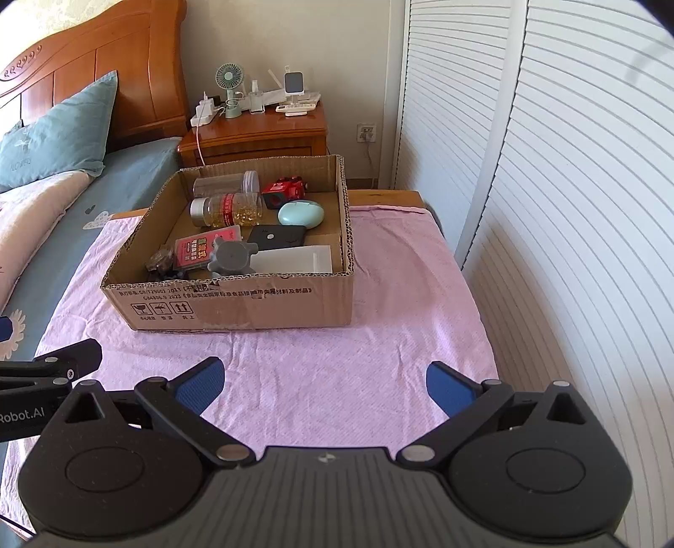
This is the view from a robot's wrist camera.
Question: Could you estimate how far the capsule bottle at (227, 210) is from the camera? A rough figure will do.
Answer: Close to 37 centimeters.

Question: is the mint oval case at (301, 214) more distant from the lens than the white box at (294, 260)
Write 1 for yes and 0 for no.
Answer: 1

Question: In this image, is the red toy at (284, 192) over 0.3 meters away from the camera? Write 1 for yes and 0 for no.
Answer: 1

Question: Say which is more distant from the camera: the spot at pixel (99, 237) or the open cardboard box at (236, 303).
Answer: The spot at pixel (99, 237) is further away.

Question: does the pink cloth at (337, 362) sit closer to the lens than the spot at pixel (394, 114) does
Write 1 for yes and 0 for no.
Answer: 1

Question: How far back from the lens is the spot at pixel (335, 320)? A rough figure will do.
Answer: The camera is 30 centimeters from the spot at pixel (335, 320).

